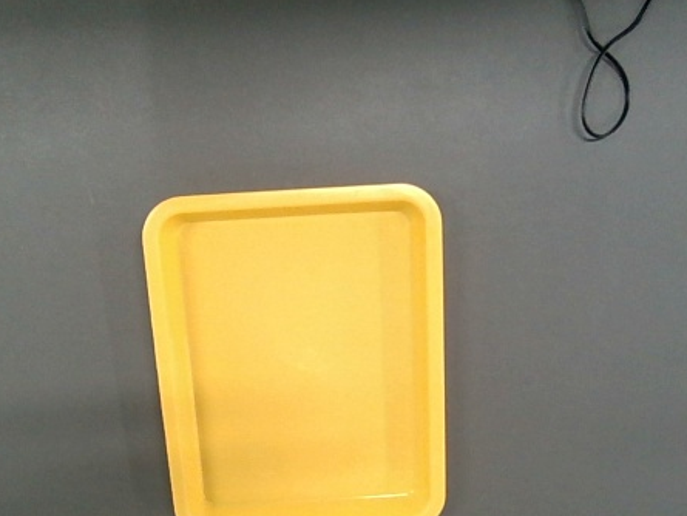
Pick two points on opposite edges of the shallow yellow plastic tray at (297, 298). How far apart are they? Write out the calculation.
Physical size: about 26.3 cm
Edge pixels: (158, 371), (442, 355)
Apparent size = sqrt((442 - 158)^2 + (371 - 355)^2) = 284 px
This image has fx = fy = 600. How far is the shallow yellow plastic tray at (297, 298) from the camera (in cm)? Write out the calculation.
Depth = focal length * physical size / apparent size = 600 * 26.3 / 284 = 55.6 cm
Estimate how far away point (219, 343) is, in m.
0.577
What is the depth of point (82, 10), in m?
0.520
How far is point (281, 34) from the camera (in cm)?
52.2
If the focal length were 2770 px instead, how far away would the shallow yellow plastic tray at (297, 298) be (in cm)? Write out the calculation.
Depth = focal length * physical size / apparent size = 2770 * 26.3 / 284 = 256.5 cm
